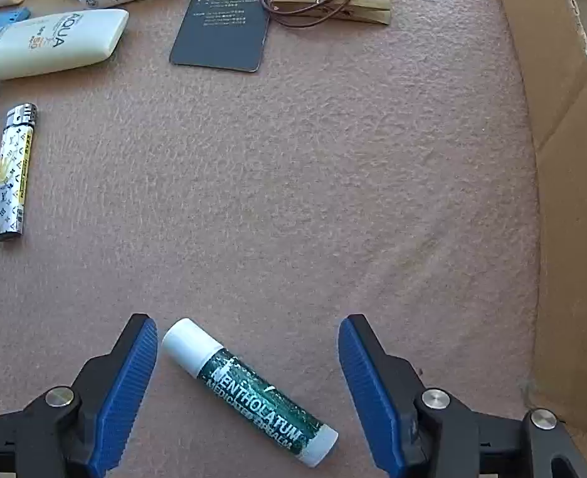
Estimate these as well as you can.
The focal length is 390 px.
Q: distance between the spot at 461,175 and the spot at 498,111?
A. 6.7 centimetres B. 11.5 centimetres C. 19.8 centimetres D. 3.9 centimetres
D
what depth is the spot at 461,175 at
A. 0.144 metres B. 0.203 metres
A
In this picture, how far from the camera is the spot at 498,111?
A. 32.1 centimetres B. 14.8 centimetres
B
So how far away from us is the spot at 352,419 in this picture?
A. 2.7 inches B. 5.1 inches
B
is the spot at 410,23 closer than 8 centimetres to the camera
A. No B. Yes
A
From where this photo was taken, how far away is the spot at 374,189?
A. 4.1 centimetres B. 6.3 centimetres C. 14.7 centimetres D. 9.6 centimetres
C
